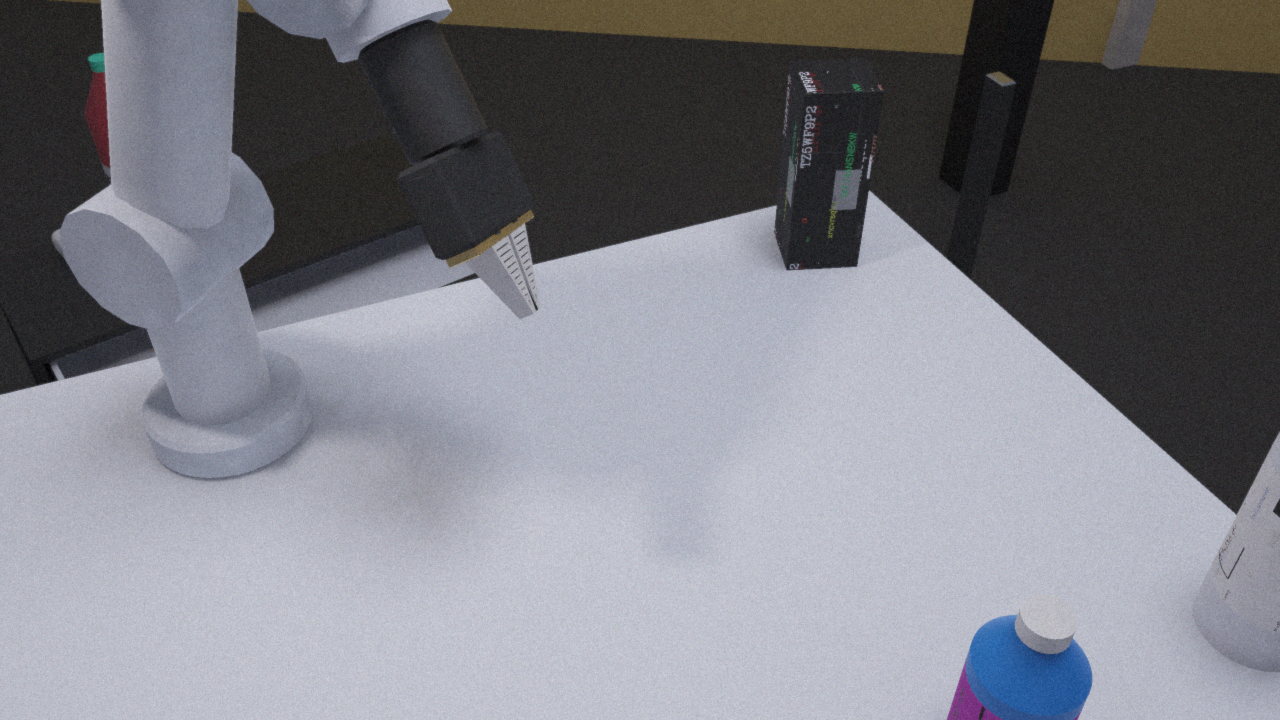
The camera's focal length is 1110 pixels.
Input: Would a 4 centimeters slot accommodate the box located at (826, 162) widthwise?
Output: no
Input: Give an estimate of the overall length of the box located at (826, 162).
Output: approximately 19.9 centimeters
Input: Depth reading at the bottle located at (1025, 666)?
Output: approximately 60.2 centimeters
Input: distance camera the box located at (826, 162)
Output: approximately 101.3 centimeters
